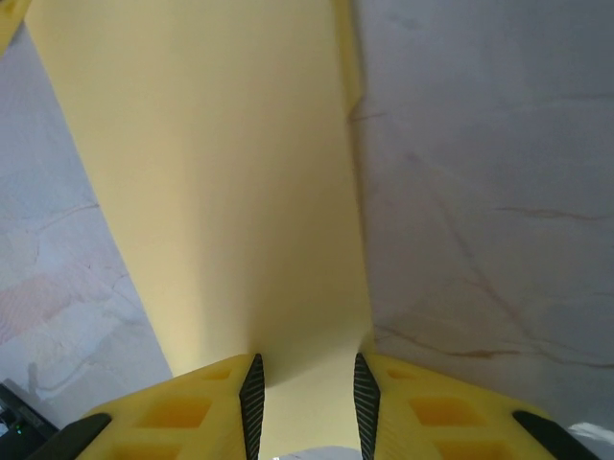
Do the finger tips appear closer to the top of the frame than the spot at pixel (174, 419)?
Yes.

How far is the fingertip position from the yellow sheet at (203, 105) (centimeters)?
Around 6.8 cm, I'd say.

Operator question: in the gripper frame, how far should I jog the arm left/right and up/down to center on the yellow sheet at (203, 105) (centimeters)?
The gripper should go 2.4 cm left and 6.0 cm up.

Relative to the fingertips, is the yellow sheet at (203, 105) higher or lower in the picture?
The yellow sheet at (203, 105) is higher in the picture.

